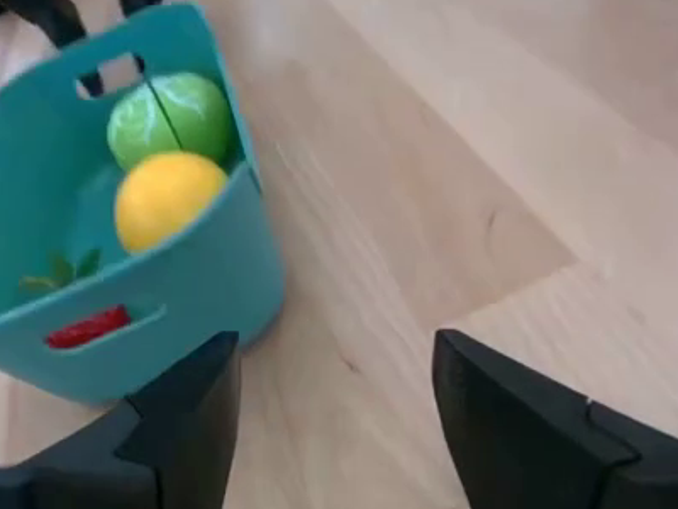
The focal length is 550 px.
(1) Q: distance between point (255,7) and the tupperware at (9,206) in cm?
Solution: Around 22.6 cm.
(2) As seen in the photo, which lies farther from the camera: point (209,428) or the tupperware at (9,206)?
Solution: The tupperware at (9,206).
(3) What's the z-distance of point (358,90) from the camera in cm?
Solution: Around 25.7 cm.
